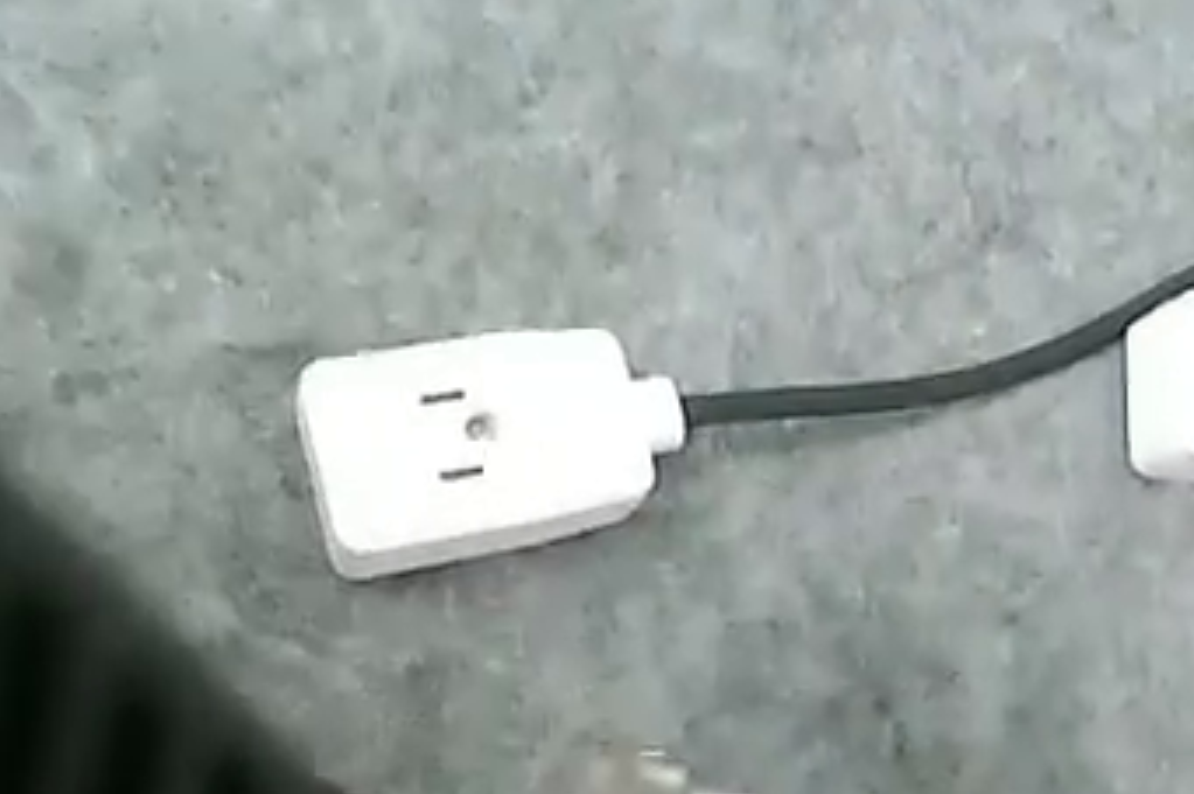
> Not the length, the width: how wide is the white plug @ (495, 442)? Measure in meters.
Around 0.032 m, I'd say.
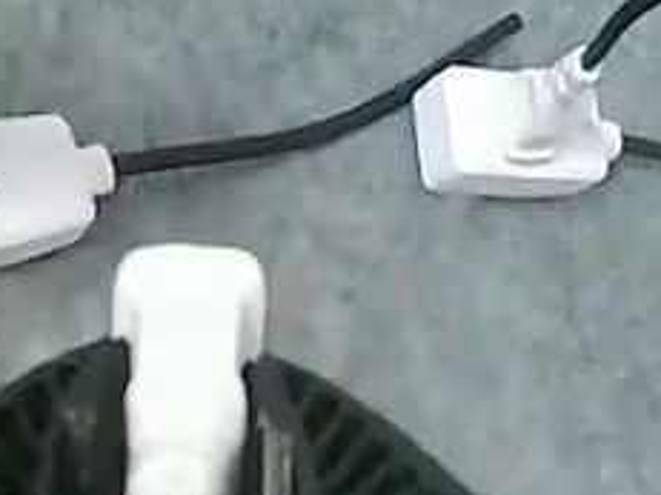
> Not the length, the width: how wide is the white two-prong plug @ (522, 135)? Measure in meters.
Around 0.034 m, I'd say.
